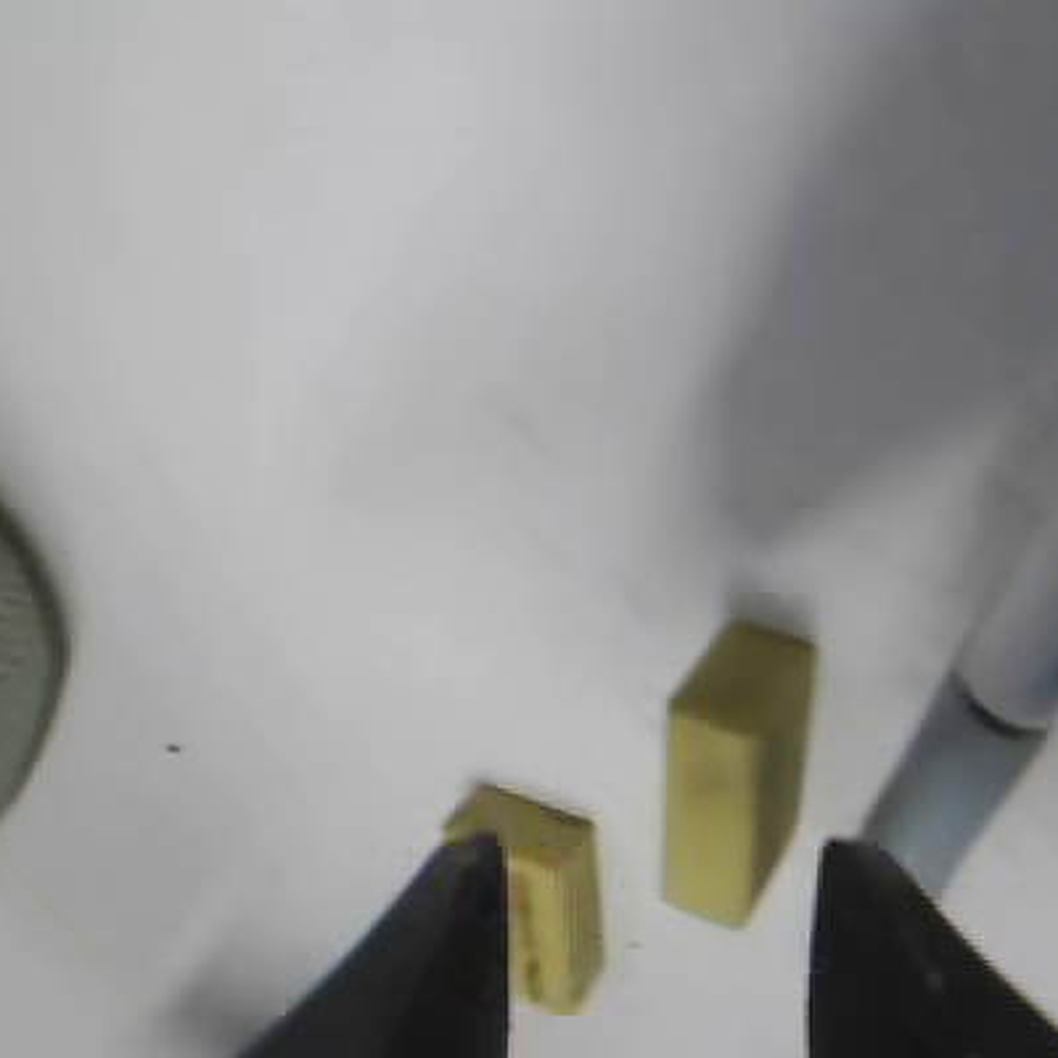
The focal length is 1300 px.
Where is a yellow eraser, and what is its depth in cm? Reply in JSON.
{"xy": [744, 702], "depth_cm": 16.0}
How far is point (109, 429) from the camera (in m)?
0.216
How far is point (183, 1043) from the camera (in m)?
0.328
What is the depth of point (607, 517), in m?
0.175
